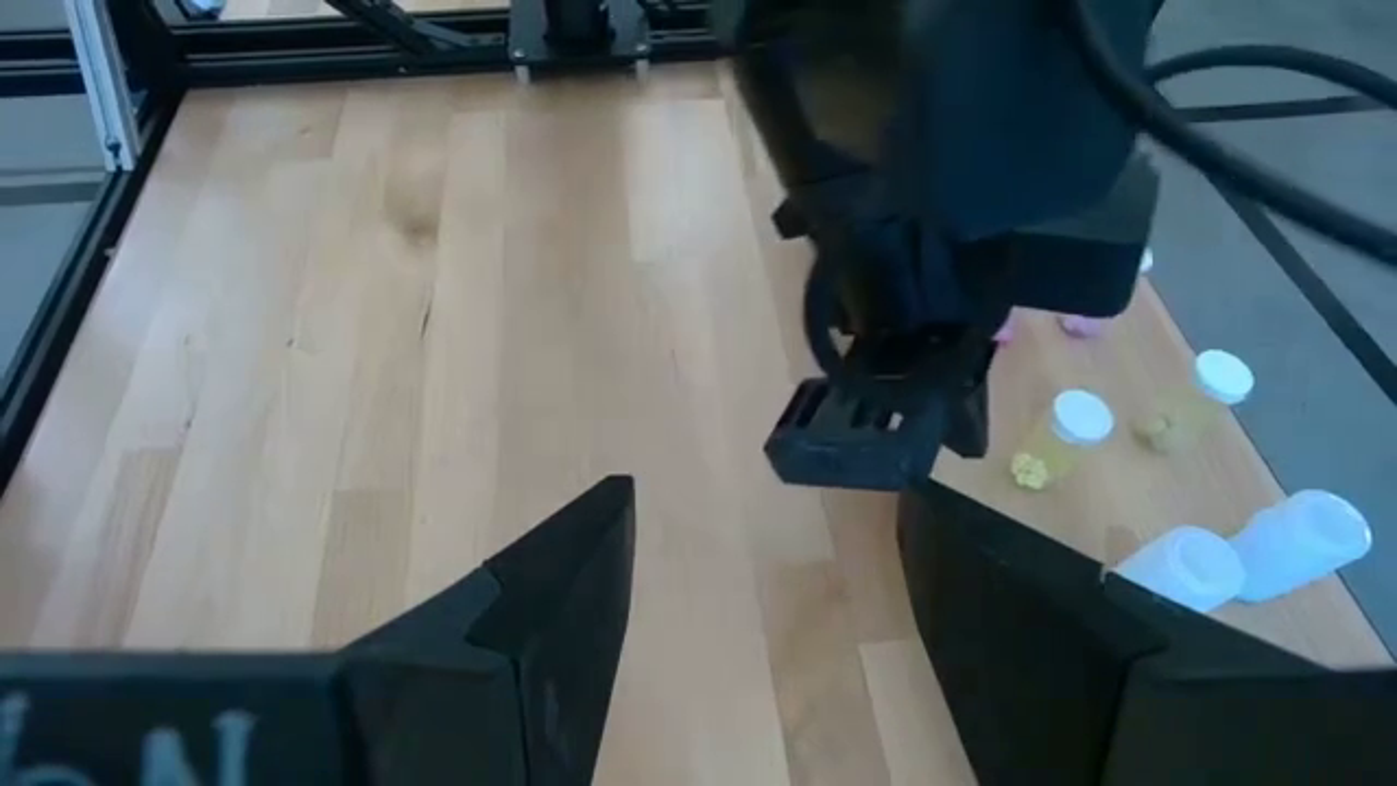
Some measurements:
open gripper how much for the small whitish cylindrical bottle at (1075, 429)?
About 2.5 cm across.
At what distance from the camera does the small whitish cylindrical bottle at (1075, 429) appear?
It's roughly 32.2 cm from the lens.
